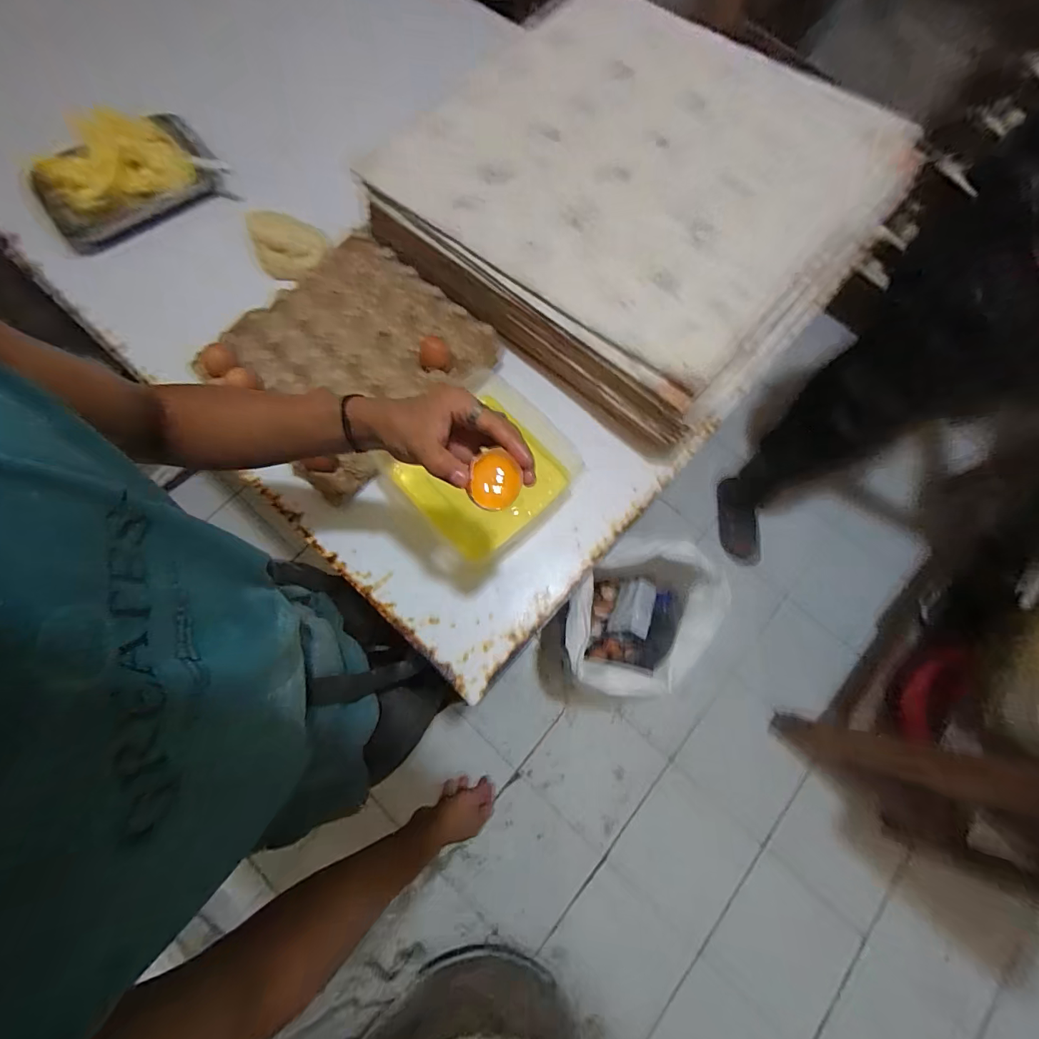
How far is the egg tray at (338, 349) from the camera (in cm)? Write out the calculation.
Edges: (297, 473), (471, 314)
Physical size ≈ 33.4 cm
Size in pixels = √((471 - 297)² + (473 - 314)²) = 236 px
Focal length ≈ 450 px
Distance = focal length × physical size / size in pixels = 450 × 33.4 / 236 = 63.7 cm
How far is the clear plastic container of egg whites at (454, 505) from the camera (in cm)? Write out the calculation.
Edges: (399, 507), (535, 408)
Physical size ≈ 22.8 cm
Size in pixels = √((535 - 399)² + (507 - 408)²) = 168 px
Distance = focal length × physical size / size in pixels = 450 × 22.8 / 168 = 61.1 cm
